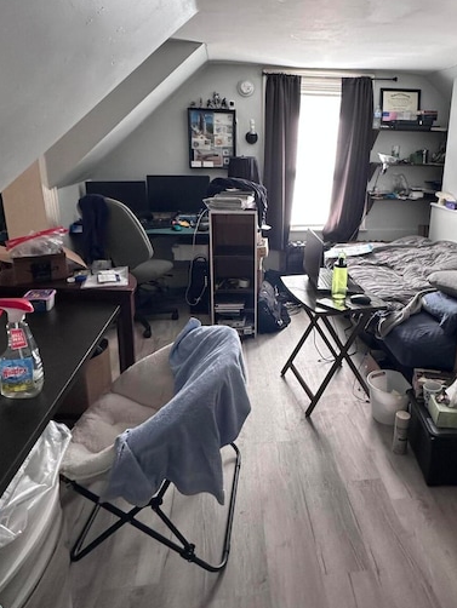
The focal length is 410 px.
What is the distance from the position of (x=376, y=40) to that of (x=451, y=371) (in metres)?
2.24

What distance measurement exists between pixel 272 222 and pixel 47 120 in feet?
8.64

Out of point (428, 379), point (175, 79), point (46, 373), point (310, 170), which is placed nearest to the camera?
point (46, 373)

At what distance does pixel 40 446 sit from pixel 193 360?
1.60 ft

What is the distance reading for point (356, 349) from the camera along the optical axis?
2966 mm

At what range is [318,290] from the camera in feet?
7.62

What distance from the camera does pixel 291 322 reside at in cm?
355

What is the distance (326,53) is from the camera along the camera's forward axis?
3.08 meters

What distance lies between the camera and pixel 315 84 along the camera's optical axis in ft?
12.6

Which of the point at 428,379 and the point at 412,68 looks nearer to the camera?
the point at 428,379

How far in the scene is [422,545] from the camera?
1581mm

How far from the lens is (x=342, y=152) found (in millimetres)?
3970

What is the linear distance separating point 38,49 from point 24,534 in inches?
52.2

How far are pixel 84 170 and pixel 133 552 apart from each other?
2861mm

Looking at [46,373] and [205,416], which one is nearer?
[205,416]

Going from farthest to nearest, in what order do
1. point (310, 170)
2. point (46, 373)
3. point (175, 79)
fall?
point (310, 170), point (175, 79), point (46, 373)

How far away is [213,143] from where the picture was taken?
3.95 metres

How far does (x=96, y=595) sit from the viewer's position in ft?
5.06

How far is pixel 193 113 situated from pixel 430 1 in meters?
2.49

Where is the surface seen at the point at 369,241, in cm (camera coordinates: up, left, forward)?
(69, -154, 424)

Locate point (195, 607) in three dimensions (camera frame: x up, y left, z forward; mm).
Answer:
(-964, 85, 1475)

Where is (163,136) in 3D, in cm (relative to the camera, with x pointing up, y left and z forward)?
(164, 60, 394)

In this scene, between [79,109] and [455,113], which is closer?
[79,109]
